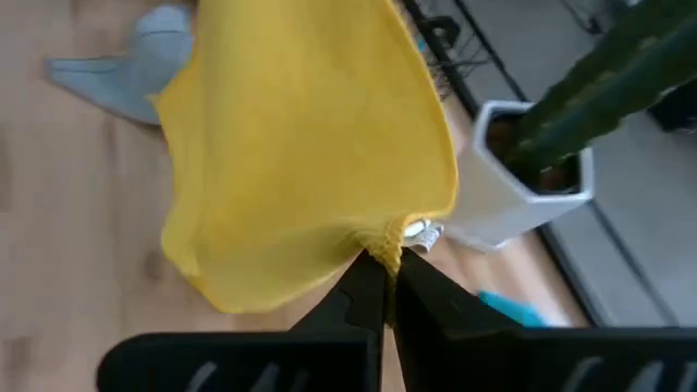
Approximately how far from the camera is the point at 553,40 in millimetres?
2479

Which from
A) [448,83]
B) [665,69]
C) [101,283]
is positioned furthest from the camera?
[448,83]

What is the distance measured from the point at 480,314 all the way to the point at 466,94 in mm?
582

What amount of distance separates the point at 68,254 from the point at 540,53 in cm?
273.5

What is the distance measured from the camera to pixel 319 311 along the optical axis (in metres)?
0.064

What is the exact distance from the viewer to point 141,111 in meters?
0.423

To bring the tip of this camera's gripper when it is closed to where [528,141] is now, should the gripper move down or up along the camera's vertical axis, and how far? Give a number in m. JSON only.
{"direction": "up", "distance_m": 0.074}

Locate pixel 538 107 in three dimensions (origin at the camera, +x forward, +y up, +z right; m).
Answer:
(0.351, 0.090, 0.184)

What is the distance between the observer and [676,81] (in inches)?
9.94

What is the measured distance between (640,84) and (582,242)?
1743 mm

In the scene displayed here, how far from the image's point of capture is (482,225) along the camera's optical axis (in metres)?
0.409

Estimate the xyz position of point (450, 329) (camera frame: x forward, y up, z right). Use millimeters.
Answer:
(57, -22, 16)

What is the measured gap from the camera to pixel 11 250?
32.7 centimetres

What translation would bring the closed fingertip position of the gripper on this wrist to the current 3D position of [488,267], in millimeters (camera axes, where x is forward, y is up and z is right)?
(342, -72, 161)

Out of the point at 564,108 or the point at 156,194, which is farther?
the point at 156,194

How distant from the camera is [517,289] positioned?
44.7cm

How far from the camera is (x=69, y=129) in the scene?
0.397m

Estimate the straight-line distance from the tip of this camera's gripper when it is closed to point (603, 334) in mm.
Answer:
76

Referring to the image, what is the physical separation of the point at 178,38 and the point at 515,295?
52.8cm

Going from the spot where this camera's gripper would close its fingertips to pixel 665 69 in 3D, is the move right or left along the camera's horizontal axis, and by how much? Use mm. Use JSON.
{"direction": "right", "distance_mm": 213}

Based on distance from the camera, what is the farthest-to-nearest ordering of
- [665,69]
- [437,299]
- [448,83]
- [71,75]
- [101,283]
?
[448,83] → [71,75] → [101,283] → [665,69] → [437,299]

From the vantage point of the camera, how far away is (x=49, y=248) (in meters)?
0.336

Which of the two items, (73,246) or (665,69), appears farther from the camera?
(73,246)

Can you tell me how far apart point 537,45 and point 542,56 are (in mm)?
109

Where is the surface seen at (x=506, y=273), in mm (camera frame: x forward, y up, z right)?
(454, -99, 197)

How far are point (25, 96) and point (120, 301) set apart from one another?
0.276 metres

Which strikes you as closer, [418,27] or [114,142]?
[114,142]
